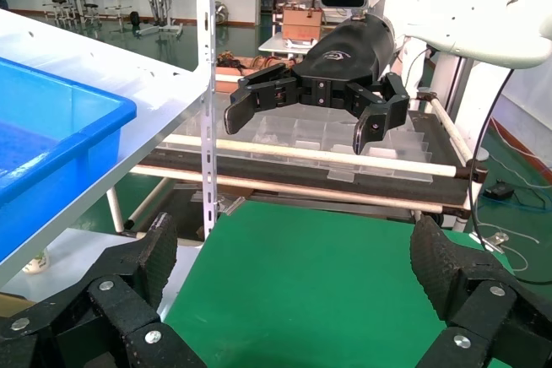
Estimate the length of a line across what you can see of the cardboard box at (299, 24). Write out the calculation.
Real size ~ 31.8 cm
Edges: (283, 23), (321, 26)
Size in pixels = sqrt((321 - 283)**2 + (26 - 23)**2) = 38 px
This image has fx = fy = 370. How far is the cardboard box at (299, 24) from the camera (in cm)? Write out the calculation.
Distance from the camera = focal length * real size / size in pixels = 370 * 31.8 / 38 = 309.6 cm
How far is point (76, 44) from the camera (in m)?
0.627
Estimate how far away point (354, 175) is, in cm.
101.7
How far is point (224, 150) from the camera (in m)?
1.071
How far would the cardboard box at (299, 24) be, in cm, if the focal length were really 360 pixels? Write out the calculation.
Distance from the camera = focal length * real size / size in pixels = 360 * 31.8 / 38 = 301.3 cm
